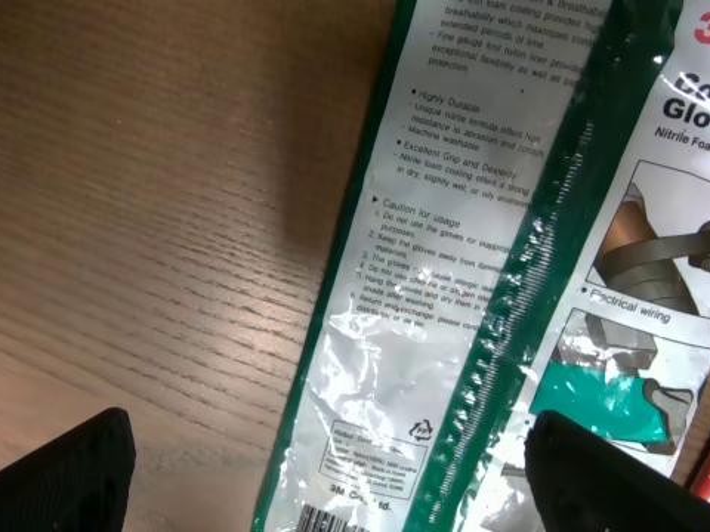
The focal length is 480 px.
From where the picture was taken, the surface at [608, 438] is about 16.1 cm away.
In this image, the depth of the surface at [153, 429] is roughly 18.2 cm.
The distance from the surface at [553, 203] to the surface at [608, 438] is 8.0 cm.
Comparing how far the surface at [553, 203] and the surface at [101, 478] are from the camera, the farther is the surface at [553, 203].
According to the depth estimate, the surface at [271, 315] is 16.9 cm from the camera.
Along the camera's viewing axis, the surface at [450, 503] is 17.1 cm out.
